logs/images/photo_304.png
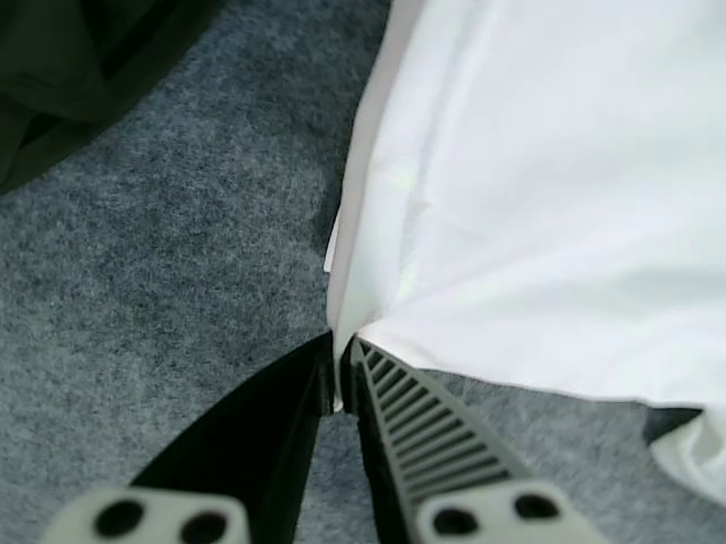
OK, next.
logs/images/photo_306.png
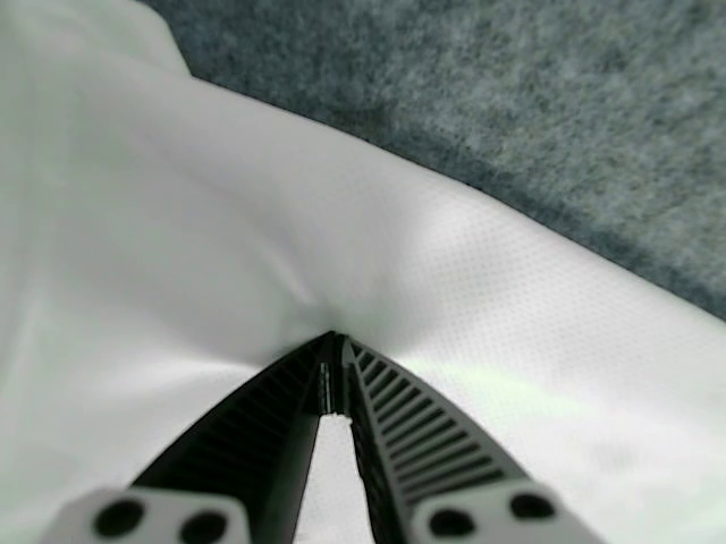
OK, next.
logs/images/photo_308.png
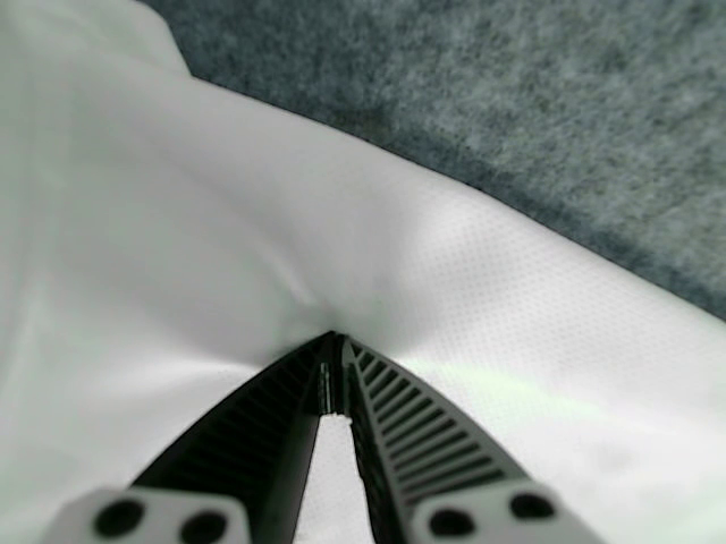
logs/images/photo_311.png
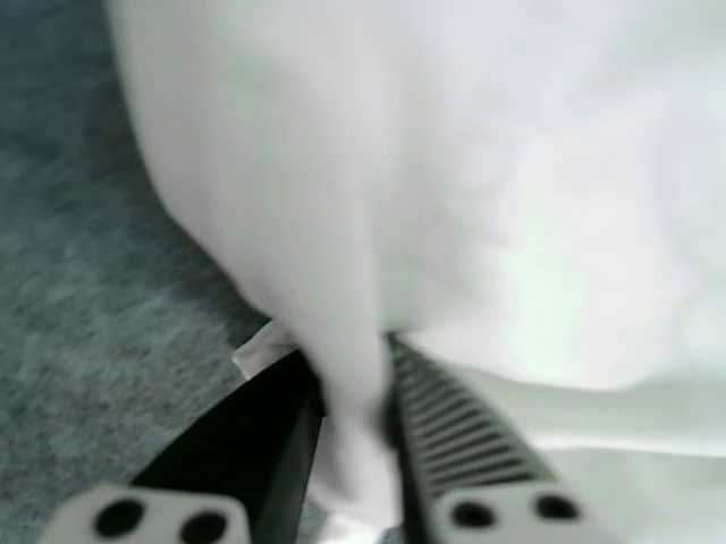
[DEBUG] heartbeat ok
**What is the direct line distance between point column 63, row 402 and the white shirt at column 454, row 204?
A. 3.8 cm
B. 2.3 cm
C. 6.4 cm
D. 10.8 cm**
D.

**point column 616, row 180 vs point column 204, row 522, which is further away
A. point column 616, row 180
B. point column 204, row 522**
A.

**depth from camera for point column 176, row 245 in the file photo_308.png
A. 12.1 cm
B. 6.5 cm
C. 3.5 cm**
A.

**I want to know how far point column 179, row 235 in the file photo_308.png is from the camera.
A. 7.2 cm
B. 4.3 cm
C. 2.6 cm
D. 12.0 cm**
D.

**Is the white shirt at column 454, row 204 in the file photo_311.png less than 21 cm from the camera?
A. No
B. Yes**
B.

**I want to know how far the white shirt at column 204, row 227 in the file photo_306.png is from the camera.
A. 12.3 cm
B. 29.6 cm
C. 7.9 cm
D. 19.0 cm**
A.

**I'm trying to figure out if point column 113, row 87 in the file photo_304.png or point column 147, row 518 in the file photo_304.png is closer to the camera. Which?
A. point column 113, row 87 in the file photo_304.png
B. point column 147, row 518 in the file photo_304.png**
B.

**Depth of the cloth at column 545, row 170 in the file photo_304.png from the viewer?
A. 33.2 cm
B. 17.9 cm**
B.

